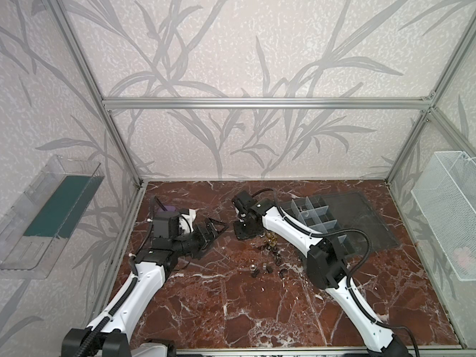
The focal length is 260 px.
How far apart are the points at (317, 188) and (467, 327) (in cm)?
71.4
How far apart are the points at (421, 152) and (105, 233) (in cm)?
129.4
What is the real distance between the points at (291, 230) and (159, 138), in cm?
72.2
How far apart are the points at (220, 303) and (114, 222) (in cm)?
57.0
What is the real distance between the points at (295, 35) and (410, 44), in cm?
37.2
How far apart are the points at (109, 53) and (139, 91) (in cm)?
14.0
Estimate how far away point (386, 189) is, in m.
1.22
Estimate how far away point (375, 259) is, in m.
0.98
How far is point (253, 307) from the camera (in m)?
0.87
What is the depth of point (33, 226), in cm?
67.2
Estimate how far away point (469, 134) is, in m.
0.83
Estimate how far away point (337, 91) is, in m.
0.96
